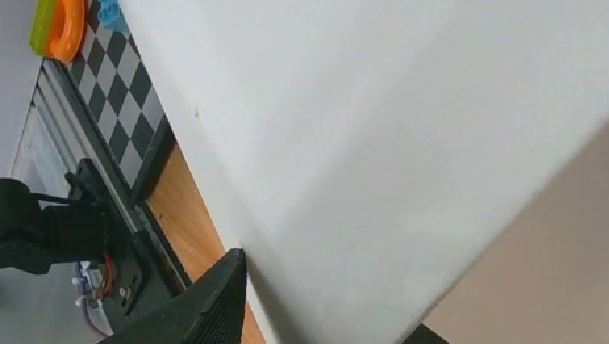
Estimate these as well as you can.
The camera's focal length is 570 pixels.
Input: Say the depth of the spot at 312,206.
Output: About 12.4 centimetres from the camera.
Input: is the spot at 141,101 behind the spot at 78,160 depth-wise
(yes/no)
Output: no
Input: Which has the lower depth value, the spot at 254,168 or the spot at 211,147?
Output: Looks like the spot at 254,168.
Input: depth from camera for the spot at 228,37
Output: Close to 16.7 centimetres.
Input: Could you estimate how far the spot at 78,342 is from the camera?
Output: 69.7 centimetres from the camera.
